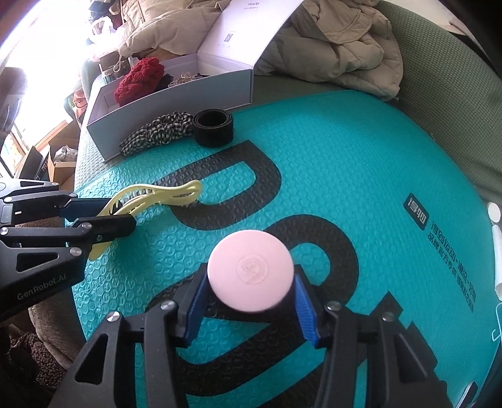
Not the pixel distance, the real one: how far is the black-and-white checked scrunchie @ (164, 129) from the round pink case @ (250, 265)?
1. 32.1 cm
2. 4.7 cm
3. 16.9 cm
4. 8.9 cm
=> 3
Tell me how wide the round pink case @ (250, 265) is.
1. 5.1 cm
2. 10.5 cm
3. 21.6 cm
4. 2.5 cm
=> 1
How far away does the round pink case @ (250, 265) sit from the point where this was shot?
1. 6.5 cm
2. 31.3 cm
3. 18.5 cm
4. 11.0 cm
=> 4
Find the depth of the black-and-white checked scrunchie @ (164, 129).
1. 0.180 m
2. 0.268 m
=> 1
